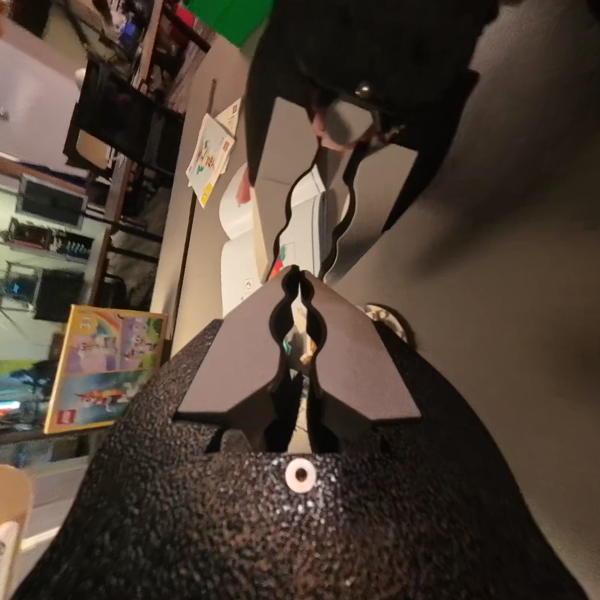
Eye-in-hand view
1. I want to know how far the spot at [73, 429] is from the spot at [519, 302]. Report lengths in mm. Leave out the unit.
565
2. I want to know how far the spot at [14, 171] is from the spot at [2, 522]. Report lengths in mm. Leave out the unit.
5243
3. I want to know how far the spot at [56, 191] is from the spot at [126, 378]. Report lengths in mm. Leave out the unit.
1844
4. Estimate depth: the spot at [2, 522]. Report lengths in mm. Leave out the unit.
285
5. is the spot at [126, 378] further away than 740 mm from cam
No.
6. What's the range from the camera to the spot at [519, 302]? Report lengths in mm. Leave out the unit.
134
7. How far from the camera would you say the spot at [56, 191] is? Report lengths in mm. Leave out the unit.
1570
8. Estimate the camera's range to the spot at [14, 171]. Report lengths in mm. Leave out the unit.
3488
